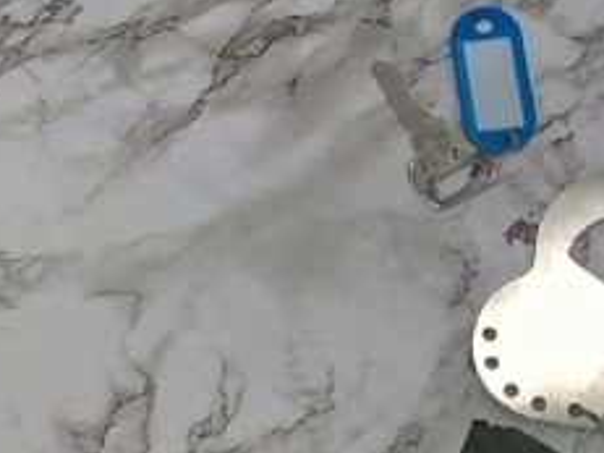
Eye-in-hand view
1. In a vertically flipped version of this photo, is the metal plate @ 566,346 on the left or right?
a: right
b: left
a
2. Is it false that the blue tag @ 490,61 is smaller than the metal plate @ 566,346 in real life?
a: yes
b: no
b
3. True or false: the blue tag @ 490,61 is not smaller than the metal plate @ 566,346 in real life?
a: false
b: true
a
